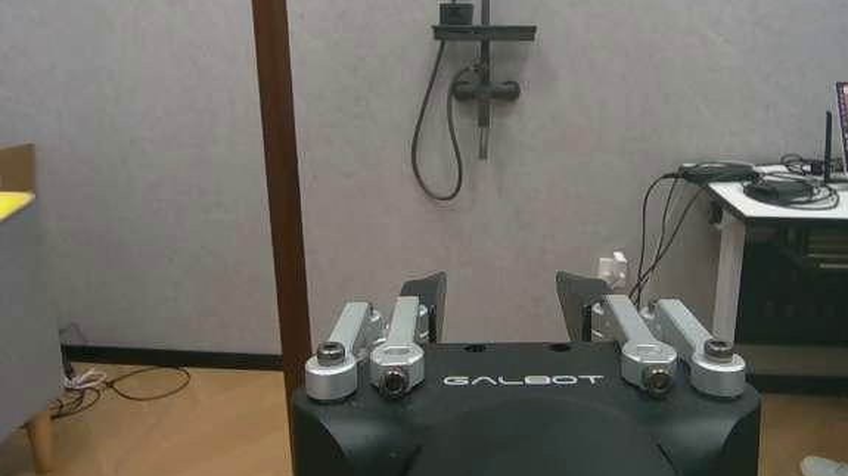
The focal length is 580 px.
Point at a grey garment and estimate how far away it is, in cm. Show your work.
Position in the image: (31, 358)
Opposite edges: (30, 207), (30, 417)
Apparent size = 417 - 207 = 210 px
Physical size ≈ 50.7 cm
Distance from the camera = focal length * physical size / apparent size = 580 * 50.7 / 210 = 140.0 cm
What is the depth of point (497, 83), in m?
1.673
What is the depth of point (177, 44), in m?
1.731
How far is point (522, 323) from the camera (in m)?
1.832
